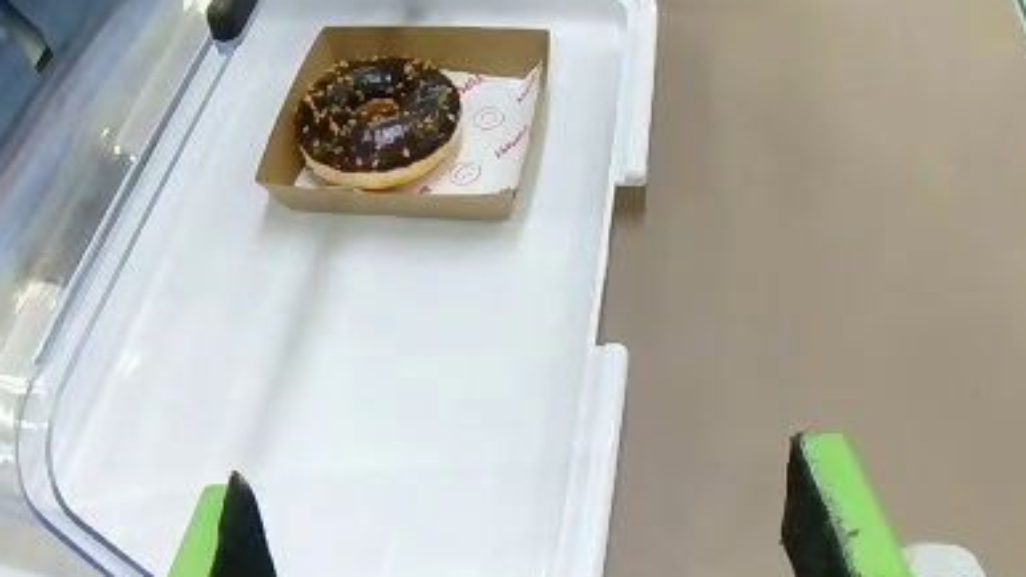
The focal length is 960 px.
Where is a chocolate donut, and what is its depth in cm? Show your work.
Pixel: (381, 118)
Opposite edges: (296, 123), (458, 123)
Apparent size = 458 - 296 = 162 px
True size ≈ 9.0 cm
Distance from the camera = focal length · true size / apparent size = 960 · 9.0 / 162 = 53.3 cm
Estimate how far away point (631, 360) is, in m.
0.44
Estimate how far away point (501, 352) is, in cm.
44.7
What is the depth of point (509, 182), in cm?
50.8
